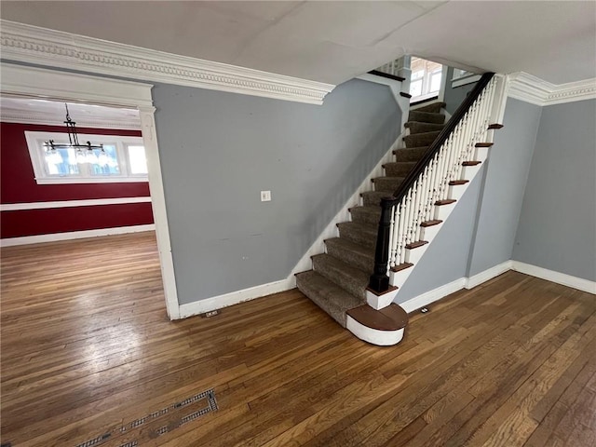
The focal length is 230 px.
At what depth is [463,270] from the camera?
9.58 ft

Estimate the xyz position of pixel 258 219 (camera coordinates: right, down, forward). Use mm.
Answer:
(-441, -47, 2615)

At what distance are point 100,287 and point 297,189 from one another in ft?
9.39

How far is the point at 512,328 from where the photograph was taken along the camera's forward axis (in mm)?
2258

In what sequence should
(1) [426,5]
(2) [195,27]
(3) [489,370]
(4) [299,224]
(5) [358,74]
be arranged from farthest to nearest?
1. (4) [299,224]
2. (5) [358,74]
3. (3) [489,370]
4. (2) [195,27]
5. (1) [426,5]

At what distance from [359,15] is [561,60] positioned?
2084 mm

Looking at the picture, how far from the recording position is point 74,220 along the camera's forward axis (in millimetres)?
4949

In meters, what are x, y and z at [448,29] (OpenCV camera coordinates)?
(0.97, -1.25, 1.51)

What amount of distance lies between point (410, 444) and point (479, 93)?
3.06 m

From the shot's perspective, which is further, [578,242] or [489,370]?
[578,242]

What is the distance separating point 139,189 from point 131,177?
1.00 ft

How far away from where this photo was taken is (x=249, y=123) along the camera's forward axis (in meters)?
2.35

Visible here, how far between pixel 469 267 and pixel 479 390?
5.48ft

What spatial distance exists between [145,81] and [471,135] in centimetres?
317

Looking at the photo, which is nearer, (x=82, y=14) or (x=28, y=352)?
(x=82, y=14)

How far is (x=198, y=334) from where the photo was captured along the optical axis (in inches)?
85.5

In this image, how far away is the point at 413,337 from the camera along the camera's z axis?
213 cm

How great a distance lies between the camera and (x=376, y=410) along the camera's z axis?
1489 millimetres

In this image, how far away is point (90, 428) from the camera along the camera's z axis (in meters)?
1.39

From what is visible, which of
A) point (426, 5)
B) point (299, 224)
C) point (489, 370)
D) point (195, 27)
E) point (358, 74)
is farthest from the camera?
point (299, 224)

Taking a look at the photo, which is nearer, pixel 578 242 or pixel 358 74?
pixel 358 74

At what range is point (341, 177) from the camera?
307 cm

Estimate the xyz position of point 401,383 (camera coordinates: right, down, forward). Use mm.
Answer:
(743, 1142, 1677)
